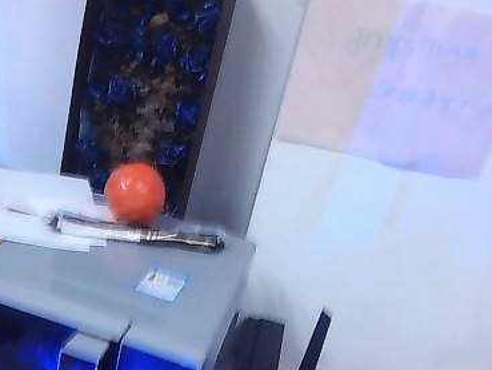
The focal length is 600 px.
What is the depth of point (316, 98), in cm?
84.8
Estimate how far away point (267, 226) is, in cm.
94.4
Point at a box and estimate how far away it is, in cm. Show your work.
Position in the image: (158, 12)
Edges: (76, 68), (214, 88)
Size in the image = √((214 − 76)² + (88 − 68)²) = 139 px
True size ≈ 21.8 cm
Depth = focal length × true size / size in the image = 600 × 21.8 / 139 = 94.1 cm
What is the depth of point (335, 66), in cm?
82.5
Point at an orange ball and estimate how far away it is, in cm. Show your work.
Position in the image: (134, 186)
Edges: (135, 162), (135, 222)
Size in the image = 222 − 162 = 60 px
True size ≈ 7.6 cm
Depth = focal length × true size / size in the image = 600 × 7.6 / 60 = 76.0 cm
